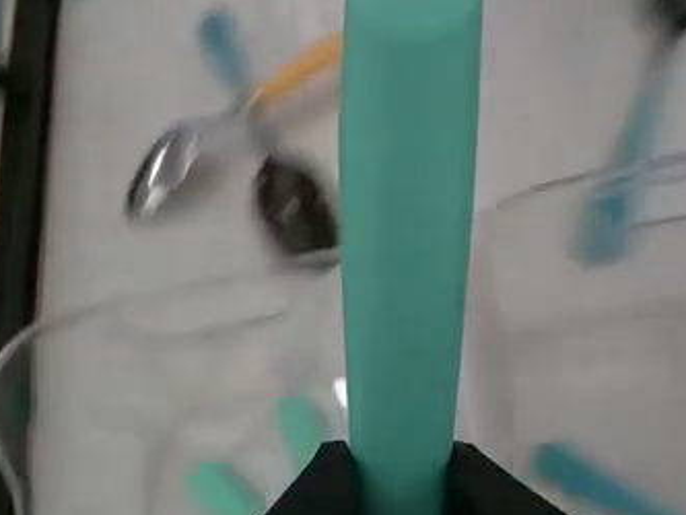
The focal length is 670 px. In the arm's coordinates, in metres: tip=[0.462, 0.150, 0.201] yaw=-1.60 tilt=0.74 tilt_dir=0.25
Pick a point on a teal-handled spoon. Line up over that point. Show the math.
Teal-handled spoon: pixel (406, 291)
Spot straight below the gripper: (400, 474)
Gap right in the image: about 0.008 m
Gap up in the image: about 0.014 m
Image right, in the arm's axes = (cos(yaw), sin(yaw)) = (cos(-1.60), sin(-1.60)) = (-0.029, -1.000)
Image up, in the arm's axes = (-sin(yaw), cos(yaw)) = (1.000, -0.029)
Move = gap right * image right + gap up * image up = 0.008 * (-0.029, -1.000) + 0.014 * (1.000, -0.029) = (0.014, -0.008) m
Goal = tip + move = (0.462, 0.150) + (0.014, -0.008) = (0.476, 0.142) m
Length of the move = sqrt(0.014^2 + (-0.008)^2) = 0.016 m
Lined up before moving (within 0.02 m)? 0.016 < 0.02, so yes
